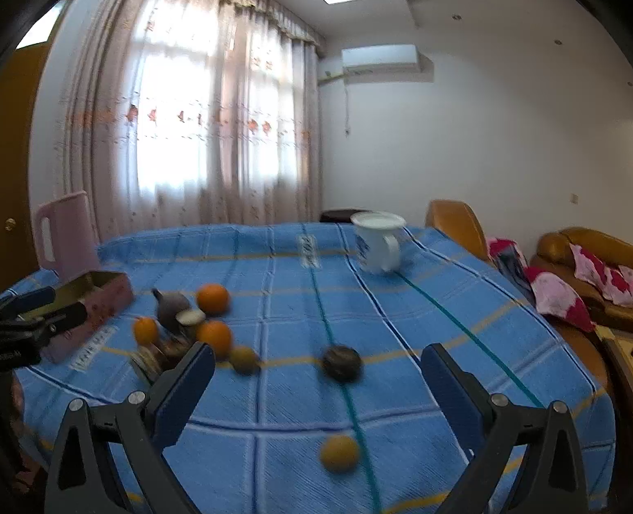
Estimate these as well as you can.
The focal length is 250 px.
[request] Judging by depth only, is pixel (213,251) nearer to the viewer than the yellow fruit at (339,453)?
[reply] No
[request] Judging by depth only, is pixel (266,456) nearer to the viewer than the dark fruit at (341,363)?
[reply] Yes
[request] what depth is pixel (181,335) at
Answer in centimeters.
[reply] The camera is 26 cm from pixel (181,335).
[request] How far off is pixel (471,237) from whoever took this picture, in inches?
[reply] Looks like 44 in.
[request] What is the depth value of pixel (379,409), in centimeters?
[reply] 17 cm or so.
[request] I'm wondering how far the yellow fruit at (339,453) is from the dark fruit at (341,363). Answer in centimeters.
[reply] 9 cm
